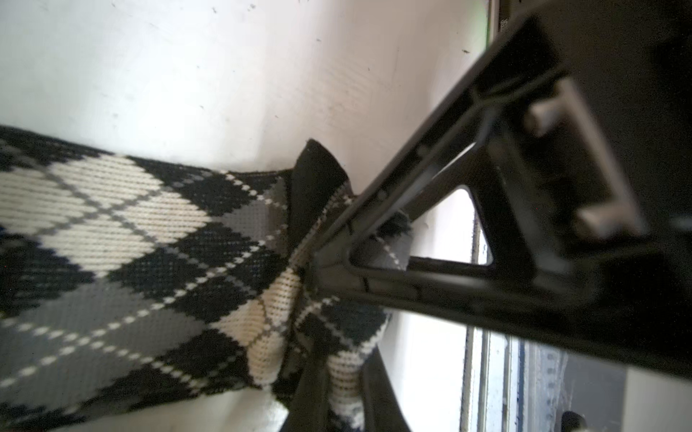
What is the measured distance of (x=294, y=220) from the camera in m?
0.103

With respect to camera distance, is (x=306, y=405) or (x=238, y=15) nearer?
(x=306, y=405)

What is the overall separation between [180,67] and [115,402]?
112mm

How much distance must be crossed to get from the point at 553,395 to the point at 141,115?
0.336 metres

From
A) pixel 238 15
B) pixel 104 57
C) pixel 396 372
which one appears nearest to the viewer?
pixel 104 57

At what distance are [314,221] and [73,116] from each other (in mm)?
86

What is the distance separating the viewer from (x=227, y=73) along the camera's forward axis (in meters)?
0.103

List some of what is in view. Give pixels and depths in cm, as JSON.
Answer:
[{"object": "black argyle sock", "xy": [131, 262], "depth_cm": 8.0}]

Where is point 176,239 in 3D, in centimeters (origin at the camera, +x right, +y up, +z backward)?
(-6.1, -0.8, -8.7)

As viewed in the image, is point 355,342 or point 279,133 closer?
point 355,342

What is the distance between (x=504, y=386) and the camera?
0.180 metres

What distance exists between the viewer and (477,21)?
8.17 inches

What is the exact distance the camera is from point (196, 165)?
3.72 inches

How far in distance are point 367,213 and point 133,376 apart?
9.1 cm

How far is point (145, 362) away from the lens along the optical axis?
81 millimetres

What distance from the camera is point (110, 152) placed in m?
0.081

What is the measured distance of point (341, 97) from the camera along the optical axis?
0.131 meters

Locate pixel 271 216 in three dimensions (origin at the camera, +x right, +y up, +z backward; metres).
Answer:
(-0.032, 0.000, -0.103)
